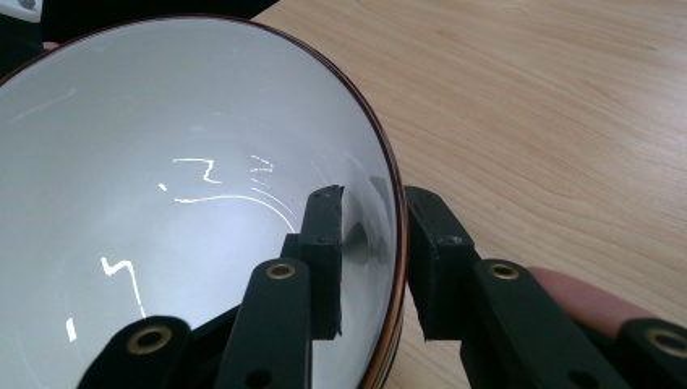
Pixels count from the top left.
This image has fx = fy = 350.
Operator: Find which of point (426, 167) and point (172, 282) lies farther from the camera.
Robot: Point (426, 167)
Operator: Please tell me the depth of point (650, 54) as seen from the camera. No need to be exact. Don't use digits.
Robot: Twenty-five centimetres
Operator: Depth to point (473, 337), please. No need to be exact. Don't use digits.
Robot: Seven centimetres
Operator: So how far away from us is point (593, 216) in this picture? No need to be exact. Don't use digits.
Robot: Nineteen centimetres
Operator: At what distance from the camera does point (574, 164) appear? No need to be exact. Don't use digits.
Robot: Twenty-one centimetres
Operator: Let me know the depth of point (175, 255). No need to be exact. Don't use digits.
Robot: Seventeen centimetres
Operator: I'd like to know the distance between point (574, 164) and point (175, 255). No need to be exact. Don't use digits.
Robot: Twenty-three centimetres
